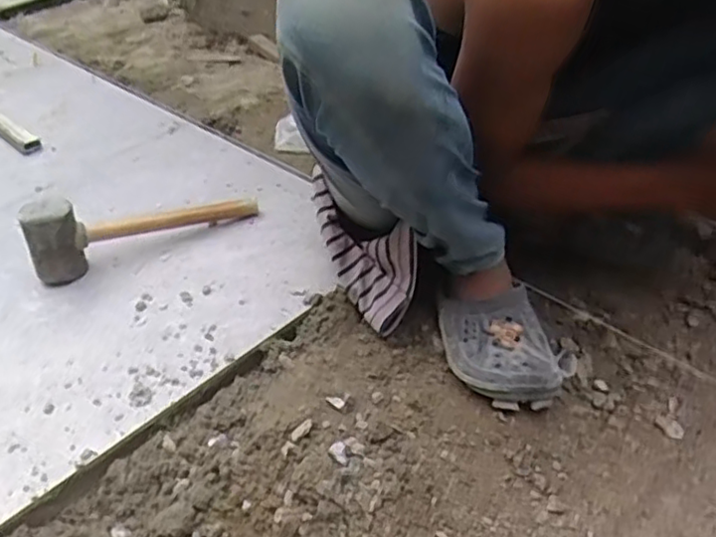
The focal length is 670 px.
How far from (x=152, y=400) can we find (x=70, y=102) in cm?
83.4

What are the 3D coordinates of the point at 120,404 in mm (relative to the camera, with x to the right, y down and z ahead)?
(-265, 152, 762)

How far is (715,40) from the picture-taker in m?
0.608

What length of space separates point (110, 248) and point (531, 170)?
607 mm

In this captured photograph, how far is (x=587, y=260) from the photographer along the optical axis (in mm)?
903

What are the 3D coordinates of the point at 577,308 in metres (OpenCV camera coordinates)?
(0.266, 0.049, 0.802)

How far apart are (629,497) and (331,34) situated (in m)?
0.527

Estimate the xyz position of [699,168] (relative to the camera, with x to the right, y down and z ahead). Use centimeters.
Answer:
(34.0, -10.0, 65.4)

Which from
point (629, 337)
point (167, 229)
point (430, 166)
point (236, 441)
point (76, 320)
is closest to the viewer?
point (430, 166)

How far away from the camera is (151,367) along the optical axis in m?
0.801

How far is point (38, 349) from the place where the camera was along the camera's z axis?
0.848 meters

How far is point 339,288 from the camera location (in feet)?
2.793

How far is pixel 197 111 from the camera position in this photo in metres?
1.367

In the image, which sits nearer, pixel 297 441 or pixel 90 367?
pixel 297 441

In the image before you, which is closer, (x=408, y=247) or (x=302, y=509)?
(x=302, y=509)

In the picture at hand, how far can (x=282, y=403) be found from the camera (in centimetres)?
71.8

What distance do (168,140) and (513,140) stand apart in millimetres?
698

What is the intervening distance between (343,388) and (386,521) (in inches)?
6.59

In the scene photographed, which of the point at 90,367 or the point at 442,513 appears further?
the point at 90,367

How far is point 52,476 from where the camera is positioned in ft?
2.296

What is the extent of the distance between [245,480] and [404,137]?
0.368 metres

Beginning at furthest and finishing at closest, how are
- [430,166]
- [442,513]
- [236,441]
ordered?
[236,441] → [442,513] → [430,166]

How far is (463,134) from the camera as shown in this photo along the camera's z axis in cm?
59.6
